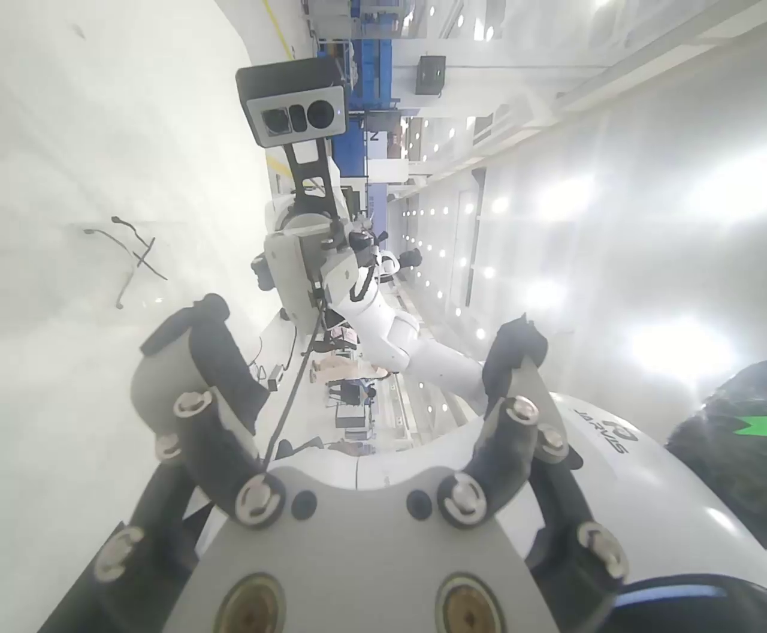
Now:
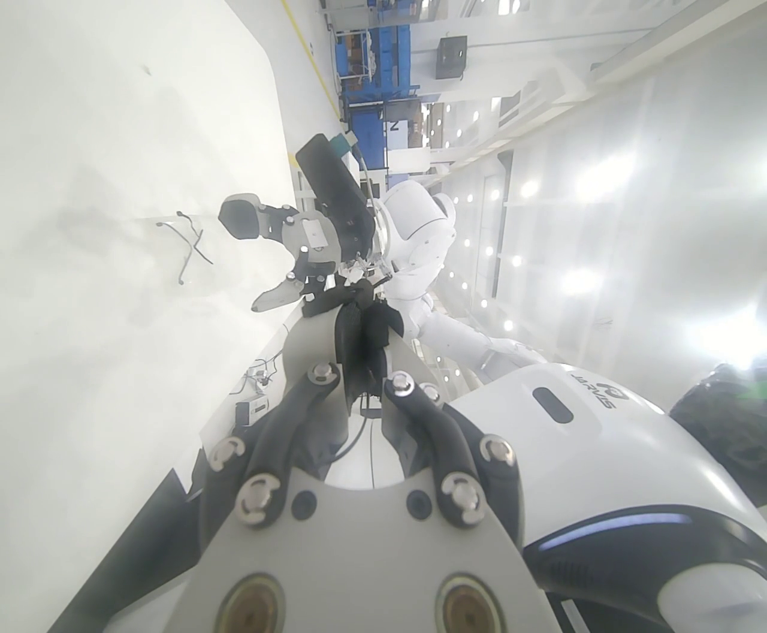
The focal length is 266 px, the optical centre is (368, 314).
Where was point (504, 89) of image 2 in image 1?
[478, 109]
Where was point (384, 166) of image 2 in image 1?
[364, 175]
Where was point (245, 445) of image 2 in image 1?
moved
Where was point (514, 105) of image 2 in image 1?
[487, 125]
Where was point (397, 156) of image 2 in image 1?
[377, 166]
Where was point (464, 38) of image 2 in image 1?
[442, 58]
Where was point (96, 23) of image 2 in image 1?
out of view
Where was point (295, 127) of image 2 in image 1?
hidden
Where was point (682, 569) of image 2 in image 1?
out of view
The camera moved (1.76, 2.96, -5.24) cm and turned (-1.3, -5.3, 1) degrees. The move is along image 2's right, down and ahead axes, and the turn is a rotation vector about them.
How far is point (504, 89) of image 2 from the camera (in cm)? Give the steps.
Match in image 1: (478, 109)
Lens distortion: small
Without the rotation = (478, 109) rotated by (1.3, 5.3, -1) degrees = (507, 88)
Shift in x = 507 - 504 = 3 px, too small to triangulate
Estimated depth ~ 445.0 cm
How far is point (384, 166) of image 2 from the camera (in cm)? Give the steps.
Match in image 1: (364, 175)
Lens distortion: small
Without the rotation = (364, 175) rotated by (1.3, 5.3, -1) degrees = (386, 167)
Shift in x = 386 - 384 = 2 px, too small to triangulate
Estimated depth ~ 538.4 cm
